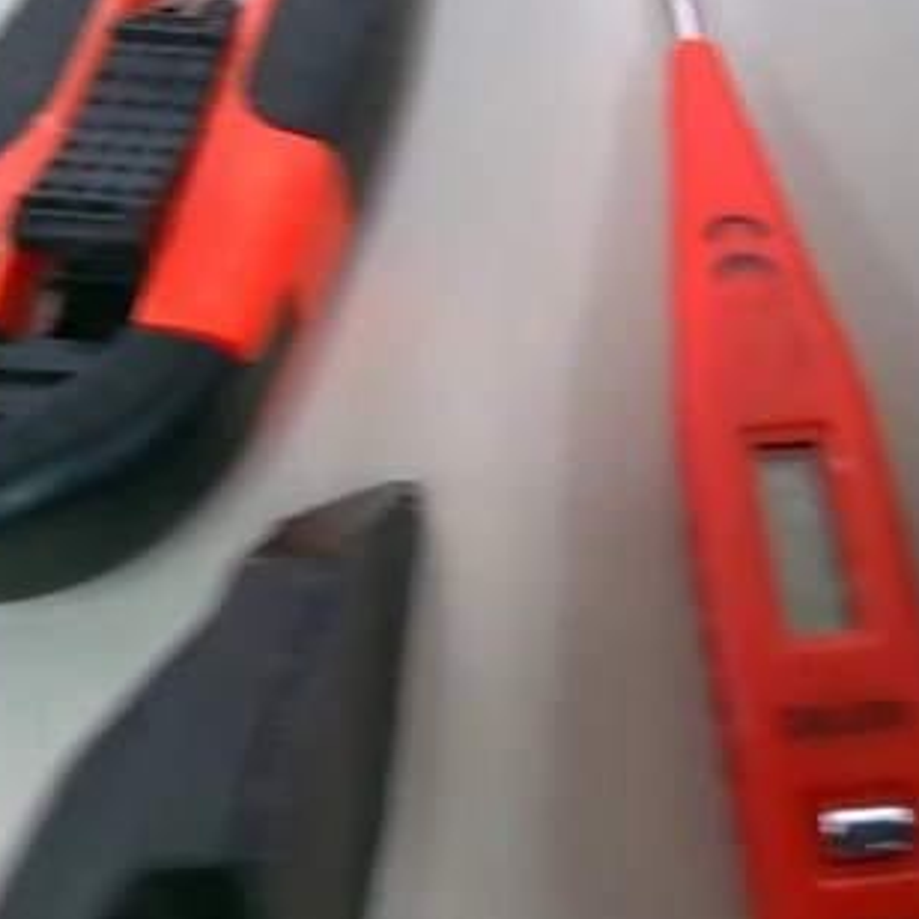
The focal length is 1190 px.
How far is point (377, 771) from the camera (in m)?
0.088
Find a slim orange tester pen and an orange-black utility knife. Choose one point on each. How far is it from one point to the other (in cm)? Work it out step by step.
Slim orange tester pen: at (804, 550), depth ≈ 9.1 cm
Orange-black utility knife: at (123, 198), depth ≈ 9.8 cm
Difference across the image ≈ 6.3 cm
Depth difference = 9.8 - 9.1 = 0.7 cm
Distance = √(difference across the image² + depth difference²) = √(6.3² + 0.7²) = 6.3 cm
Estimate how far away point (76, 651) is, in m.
0.096
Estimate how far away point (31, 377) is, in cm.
9.2
